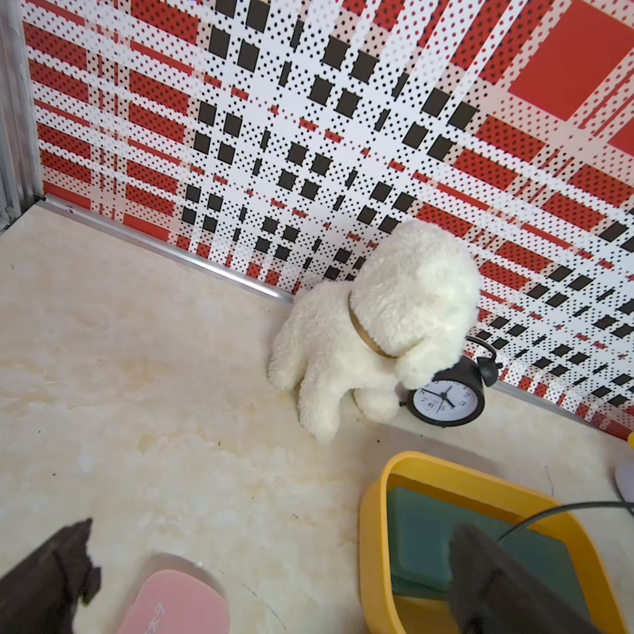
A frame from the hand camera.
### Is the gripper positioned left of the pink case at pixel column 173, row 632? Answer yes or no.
No

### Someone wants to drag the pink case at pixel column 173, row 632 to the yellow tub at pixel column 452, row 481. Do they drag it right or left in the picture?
Right

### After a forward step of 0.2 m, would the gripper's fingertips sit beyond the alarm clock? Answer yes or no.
No

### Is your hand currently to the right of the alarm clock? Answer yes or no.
No

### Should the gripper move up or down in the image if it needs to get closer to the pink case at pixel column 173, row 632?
Down

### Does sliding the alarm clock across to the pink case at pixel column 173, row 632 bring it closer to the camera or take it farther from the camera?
Closer

